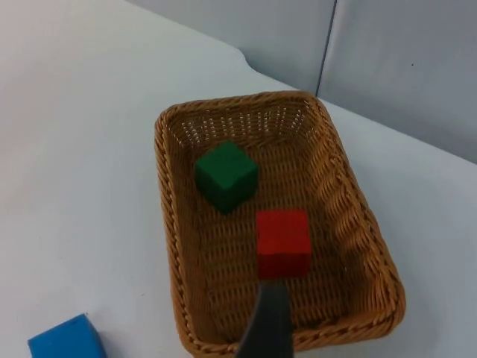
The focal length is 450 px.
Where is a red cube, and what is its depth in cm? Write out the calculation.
Pixel: (284, 245)
Edges: (282, 210), (284, 277)
Size in the image = √((284 − 282)² + (277 − 210)²) = 67 px
True size ≈ 6.6 cm
Distance from the camera = focal length × true size / size in the image = 450 × 6.6 / 67 = 44.3 cm
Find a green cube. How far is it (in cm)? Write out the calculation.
Pixel: (226, 171)
Edges: (208, 152), (244, 200)
Size in the image = √((244 − 208)² + (200 − 152)²) = 60 px
True size ≈ 6.6 cm
Distance from the camera = focal length × true size / size in the image = 450 × 6.6 / 60 = 49.5 cm
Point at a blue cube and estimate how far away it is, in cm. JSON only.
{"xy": [75, 338], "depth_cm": 38.1}
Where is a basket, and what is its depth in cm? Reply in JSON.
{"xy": [350, 300], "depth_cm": 43.9}
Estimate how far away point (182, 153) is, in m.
0.53
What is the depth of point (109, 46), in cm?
67.6
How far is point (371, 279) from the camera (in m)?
0.42
